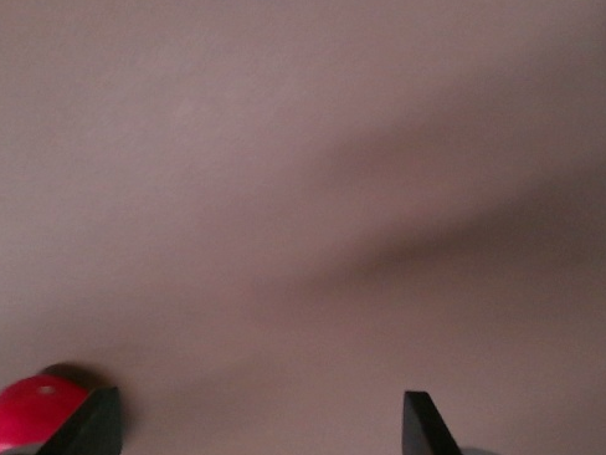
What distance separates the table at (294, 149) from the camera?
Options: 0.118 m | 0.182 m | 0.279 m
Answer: 0.279 m
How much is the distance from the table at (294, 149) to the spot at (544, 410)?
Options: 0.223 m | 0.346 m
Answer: 0.223 m
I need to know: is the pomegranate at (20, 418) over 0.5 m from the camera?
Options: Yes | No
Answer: No
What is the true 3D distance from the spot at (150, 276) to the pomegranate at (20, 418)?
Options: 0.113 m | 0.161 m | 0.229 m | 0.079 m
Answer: 0.113 m
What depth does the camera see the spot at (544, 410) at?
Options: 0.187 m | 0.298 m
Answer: 0.298 m
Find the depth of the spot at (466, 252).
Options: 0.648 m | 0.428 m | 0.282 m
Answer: 0.282 m
